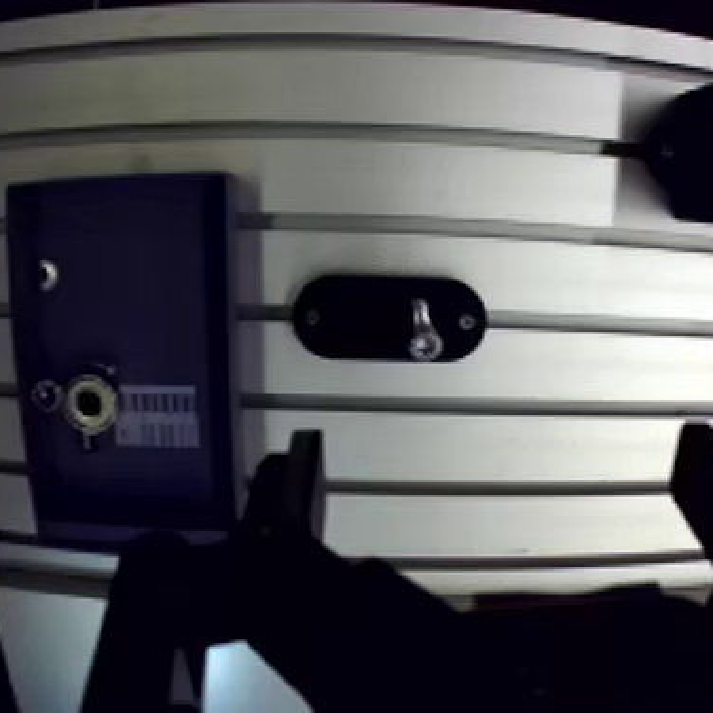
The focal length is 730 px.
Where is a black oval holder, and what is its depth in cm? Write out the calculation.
Location: (346, 317)
Opposite edges: (290, 315), (488, 320)
Span in the image = √((488 - 290)² + (320 - 315)²) = 198 px
Actual span ≈ 10.6 cm
Distance = focal length · actual span / span in the image = 730 · 10.6 / 198 = 39.1 cm
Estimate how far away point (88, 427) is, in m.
0.40
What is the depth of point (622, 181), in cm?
38.5
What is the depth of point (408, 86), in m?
0.37
